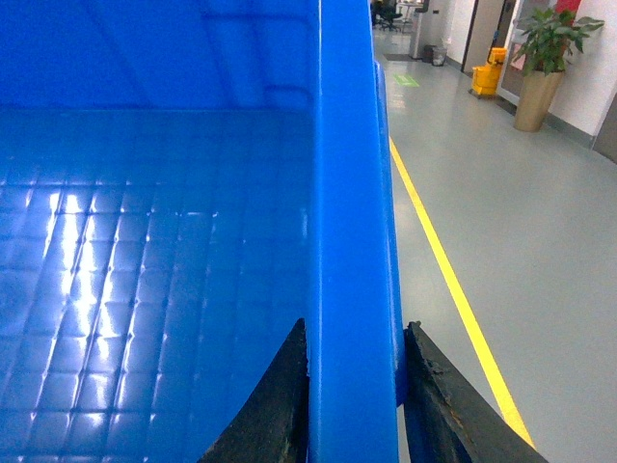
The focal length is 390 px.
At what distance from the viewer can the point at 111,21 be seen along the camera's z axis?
252 mm

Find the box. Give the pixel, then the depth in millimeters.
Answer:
(146, 222), 255 millimeters

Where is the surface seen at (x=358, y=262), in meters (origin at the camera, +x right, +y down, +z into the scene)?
(0.009, 0.005, 0.081)

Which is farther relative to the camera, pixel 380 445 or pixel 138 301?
pixel 138 301

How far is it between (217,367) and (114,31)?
22.9cm

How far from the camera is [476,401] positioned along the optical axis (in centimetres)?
7.0

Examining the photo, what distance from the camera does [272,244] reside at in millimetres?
255

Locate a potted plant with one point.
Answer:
(542, 58)

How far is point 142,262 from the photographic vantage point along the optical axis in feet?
0.784

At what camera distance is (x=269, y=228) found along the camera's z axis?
0.256 meters

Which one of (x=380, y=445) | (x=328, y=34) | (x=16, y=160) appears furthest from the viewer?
(x=16, y=160)

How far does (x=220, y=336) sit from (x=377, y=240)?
0.536 ft

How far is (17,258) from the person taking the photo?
265 millimetres

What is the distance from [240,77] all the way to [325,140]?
21.5cm

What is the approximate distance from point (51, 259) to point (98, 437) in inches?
4.60

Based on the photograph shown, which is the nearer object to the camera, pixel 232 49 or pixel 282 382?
pixel 282 382

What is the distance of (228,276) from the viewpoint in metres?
0.240

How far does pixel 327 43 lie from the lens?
10.4 centimetres

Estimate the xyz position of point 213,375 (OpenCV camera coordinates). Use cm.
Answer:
(-5.6, 7.5, 21.3)
